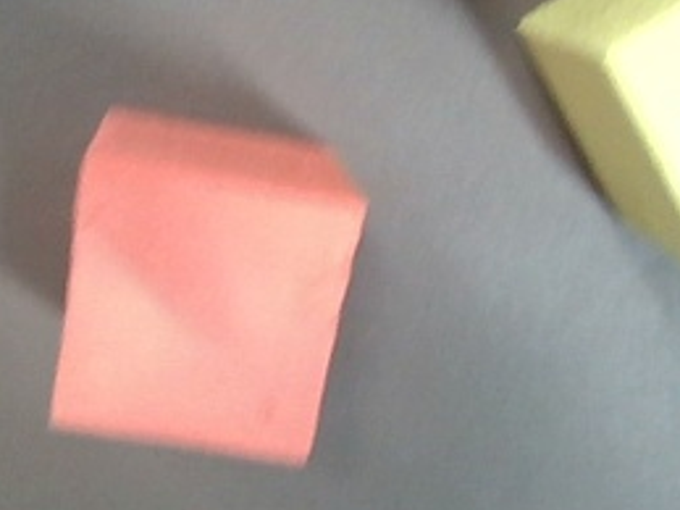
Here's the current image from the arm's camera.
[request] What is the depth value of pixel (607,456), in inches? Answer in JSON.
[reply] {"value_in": 12.3}
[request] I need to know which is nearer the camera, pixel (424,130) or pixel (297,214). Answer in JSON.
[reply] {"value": "pixel (297,214)"}
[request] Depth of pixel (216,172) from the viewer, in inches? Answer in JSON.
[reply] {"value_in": 8.5}
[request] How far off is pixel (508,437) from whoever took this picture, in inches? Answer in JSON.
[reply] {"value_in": 12.0}
